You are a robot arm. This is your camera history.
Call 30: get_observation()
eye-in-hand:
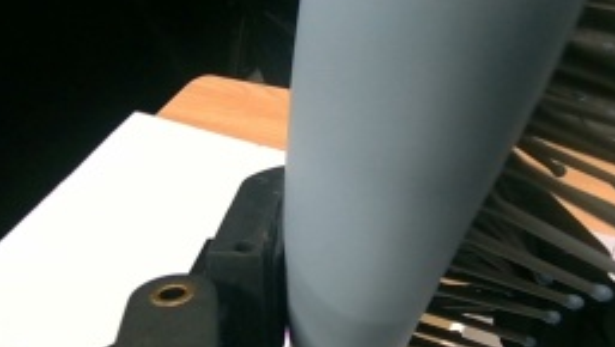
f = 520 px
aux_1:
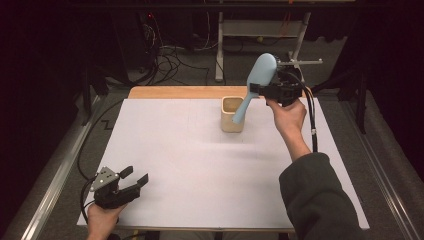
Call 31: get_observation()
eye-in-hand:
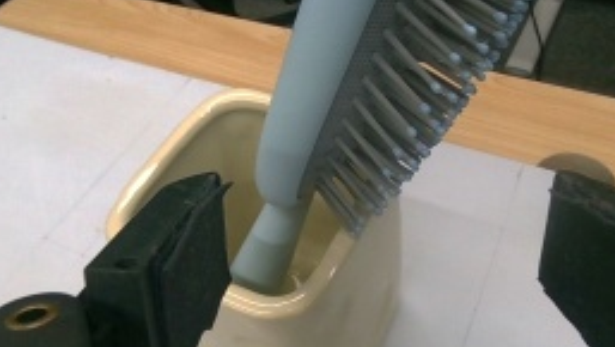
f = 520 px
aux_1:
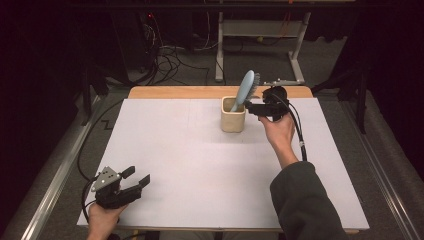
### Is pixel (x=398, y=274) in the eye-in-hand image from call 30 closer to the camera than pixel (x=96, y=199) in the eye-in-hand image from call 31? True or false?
True

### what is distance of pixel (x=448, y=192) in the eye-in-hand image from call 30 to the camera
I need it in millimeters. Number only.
56

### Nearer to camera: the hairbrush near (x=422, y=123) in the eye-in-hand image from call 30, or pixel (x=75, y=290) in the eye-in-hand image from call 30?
hairbrush near (x=422, y=123) in the eye-in-hand image from call 30

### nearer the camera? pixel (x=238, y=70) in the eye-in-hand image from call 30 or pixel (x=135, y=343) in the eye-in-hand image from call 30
pixel (x=135, y=343) in the eye-in-hand image from call 30

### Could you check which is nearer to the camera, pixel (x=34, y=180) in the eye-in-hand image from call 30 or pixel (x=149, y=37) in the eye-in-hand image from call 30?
pixel (x=34, y=180) in the eye-in-hand image from call 30

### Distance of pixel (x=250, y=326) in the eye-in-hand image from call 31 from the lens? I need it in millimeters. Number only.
148

